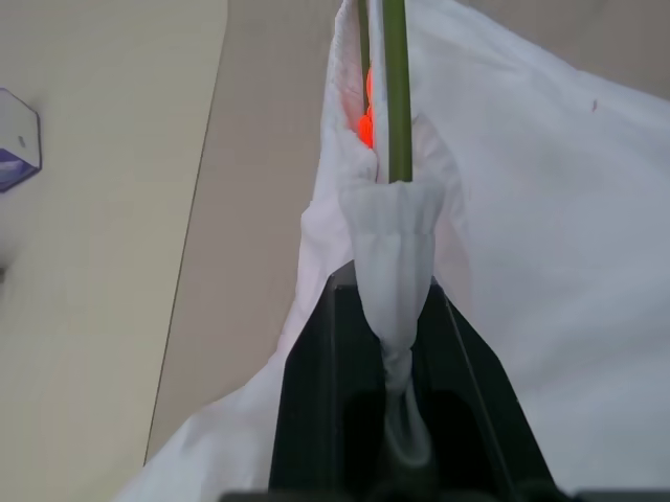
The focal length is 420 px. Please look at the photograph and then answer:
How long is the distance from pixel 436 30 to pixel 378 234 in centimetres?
26.6

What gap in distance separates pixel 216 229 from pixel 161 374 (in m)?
0.100

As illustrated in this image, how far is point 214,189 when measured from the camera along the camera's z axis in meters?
0.303

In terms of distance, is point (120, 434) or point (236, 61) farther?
point (236, 61)

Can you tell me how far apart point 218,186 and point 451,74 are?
177mm

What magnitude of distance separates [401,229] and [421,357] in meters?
0.019

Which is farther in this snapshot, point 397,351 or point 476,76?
point 476,76

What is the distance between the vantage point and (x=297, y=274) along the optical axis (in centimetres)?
24.3

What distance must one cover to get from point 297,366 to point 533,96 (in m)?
0.256

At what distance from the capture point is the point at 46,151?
392mm

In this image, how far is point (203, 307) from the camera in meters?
0.259

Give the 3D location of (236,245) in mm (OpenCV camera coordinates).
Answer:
(-65, -4, 273)

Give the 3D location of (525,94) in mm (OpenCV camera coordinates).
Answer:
(119, -99, 255)

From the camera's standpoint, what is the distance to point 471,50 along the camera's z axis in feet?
0.870

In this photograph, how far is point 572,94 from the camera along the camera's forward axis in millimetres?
243

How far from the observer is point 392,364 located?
0.064 m

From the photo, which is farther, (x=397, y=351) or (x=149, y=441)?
(x=149, y=441)

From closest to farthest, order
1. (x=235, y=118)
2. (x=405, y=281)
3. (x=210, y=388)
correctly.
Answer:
(x=405, y=281) < (x=210, y=388) < (x=235, y=118)

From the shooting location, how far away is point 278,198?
0.280 metres

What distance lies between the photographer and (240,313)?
9.80 inches

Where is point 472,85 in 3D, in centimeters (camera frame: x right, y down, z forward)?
(8.6, -10.4, 25.5)

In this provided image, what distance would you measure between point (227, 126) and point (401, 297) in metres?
0.301

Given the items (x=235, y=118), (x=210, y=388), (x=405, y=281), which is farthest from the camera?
(x=235, y=118)
